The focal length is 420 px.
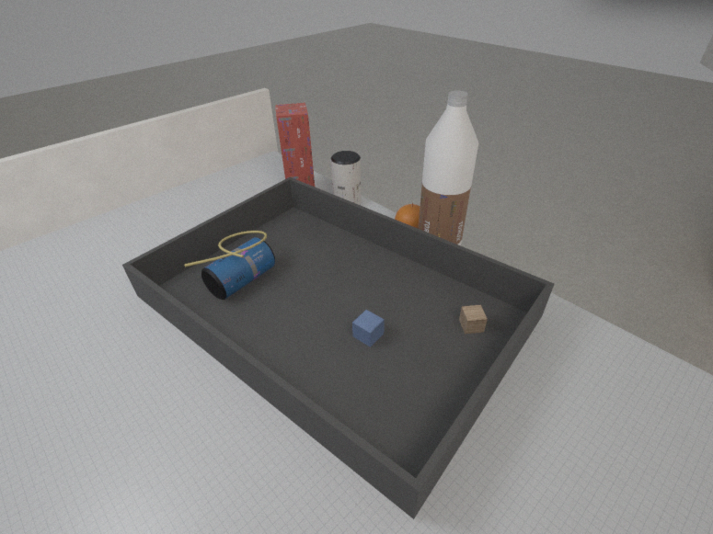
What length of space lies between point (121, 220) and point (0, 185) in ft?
0.72

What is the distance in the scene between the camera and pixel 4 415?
1.915 ft

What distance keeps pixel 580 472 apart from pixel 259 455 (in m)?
0.40

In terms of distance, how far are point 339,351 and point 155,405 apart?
0.27 m

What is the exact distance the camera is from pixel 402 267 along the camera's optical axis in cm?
81.0

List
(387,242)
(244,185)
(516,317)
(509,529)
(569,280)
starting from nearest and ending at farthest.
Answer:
1. (509,529)
2. (516,317)
3. (387,242)
4. (244,185)
5. (569,280)

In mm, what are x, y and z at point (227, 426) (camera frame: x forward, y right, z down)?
(565, -175, 216)

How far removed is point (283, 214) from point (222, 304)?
0.990 ft

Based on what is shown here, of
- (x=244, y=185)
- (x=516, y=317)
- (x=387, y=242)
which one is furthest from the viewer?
(x=244, y=185)

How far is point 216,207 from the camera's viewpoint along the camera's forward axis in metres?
1.00

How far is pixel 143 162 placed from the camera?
3.285ft

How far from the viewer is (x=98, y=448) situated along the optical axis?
54.5 cm

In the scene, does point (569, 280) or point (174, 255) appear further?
point (569, 280)

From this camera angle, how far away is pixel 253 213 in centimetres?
89.9

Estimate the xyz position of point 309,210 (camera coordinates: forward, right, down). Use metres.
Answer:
(0.959, -0.108, -0.129)

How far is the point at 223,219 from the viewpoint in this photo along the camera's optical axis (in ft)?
2.76

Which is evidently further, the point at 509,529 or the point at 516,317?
the point at 516,317

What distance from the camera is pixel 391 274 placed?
0.80 meters

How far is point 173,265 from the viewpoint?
31.13 inches

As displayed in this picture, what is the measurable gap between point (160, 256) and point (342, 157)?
0.43 metres

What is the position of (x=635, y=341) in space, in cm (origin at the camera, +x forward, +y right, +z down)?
(66.2, 44.5, 11.9)

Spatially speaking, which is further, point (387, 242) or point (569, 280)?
point (569, 280)

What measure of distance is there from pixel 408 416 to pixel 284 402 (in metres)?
0.17
